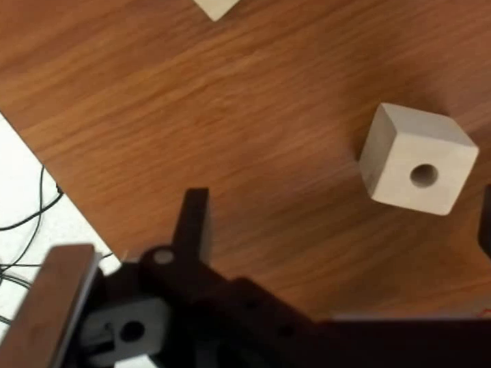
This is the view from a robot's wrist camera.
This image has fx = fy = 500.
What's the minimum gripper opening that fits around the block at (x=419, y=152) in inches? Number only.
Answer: 1.6
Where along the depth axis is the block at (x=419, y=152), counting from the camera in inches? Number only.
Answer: 6.9
